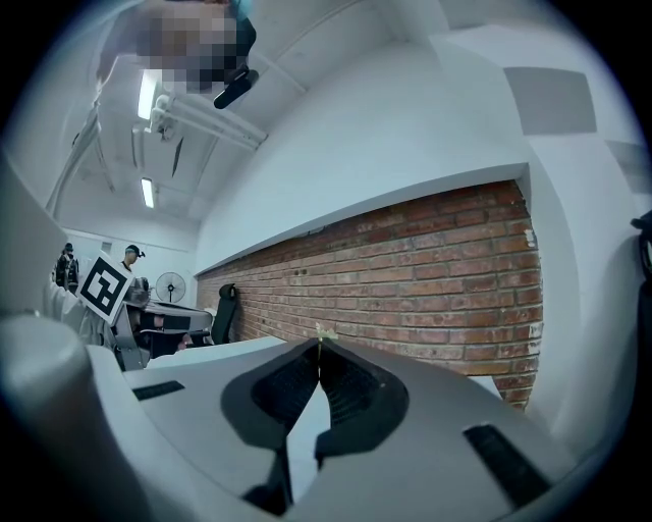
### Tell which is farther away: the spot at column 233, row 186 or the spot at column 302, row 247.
the spot at column 233, row 186

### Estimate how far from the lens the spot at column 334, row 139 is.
approximately 71.8 centimeters

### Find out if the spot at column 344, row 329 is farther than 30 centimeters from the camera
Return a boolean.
true

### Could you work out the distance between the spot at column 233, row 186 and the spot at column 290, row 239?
approximately 161.8 centimeters

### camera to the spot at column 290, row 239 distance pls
approximately 103.6 centimeters

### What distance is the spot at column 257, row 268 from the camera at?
approximately 128.8 centimeters

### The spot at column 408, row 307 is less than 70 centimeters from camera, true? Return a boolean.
true

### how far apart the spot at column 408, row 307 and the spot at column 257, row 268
approximately 119.0 centimeters

